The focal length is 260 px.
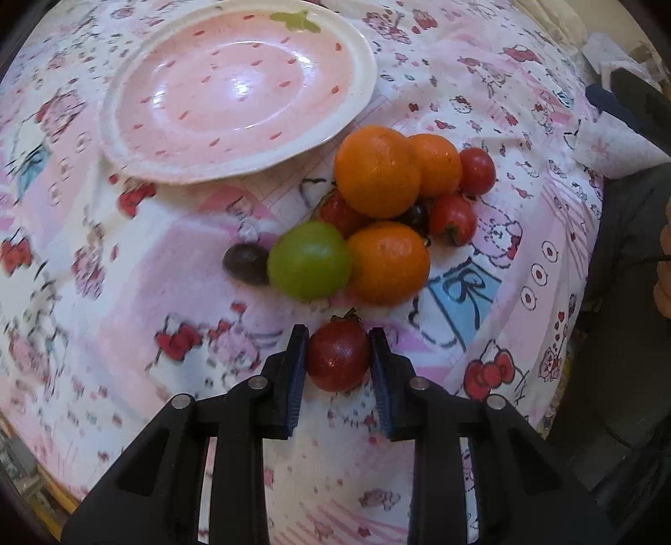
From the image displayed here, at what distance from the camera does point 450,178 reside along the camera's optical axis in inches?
5.04

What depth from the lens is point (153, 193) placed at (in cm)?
11.0

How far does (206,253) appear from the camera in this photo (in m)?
0.121

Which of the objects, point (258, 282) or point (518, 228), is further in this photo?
point (518, 228)

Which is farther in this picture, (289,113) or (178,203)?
(289,113)

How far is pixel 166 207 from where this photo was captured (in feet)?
0.369

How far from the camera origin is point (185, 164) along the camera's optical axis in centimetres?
11.5

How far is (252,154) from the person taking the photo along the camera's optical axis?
0.124 metres

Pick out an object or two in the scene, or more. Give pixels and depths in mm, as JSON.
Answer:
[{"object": "green fruit", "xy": [309, 260], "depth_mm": 93}, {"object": "dark red cherry tomato", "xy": [339, 356], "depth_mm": 98}, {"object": "empty pink strawberry plate", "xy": [365, 84], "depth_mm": 134}, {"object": "dark grape", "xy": [246, 263], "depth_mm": 119}]

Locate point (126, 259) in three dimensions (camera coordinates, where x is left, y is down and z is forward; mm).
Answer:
(114, -5, 106)

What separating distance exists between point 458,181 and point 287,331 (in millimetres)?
127

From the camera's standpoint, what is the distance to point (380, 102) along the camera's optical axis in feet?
0.498

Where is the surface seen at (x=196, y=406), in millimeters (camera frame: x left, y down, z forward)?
(45, 44, 65)

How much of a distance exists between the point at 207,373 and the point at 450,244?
144 millimetres

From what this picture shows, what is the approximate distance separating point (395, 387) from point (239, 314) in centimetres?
8.6

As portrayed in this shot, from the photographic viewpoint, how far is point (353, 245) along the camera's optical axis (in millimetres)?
110

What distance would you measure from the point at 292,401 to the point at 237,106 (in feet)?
0.566

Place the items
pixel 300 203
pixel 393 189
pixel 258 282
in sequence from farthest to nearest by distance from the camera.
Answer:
1. pixel 300 203
2. pixel 258 282
3. pixel 393 189
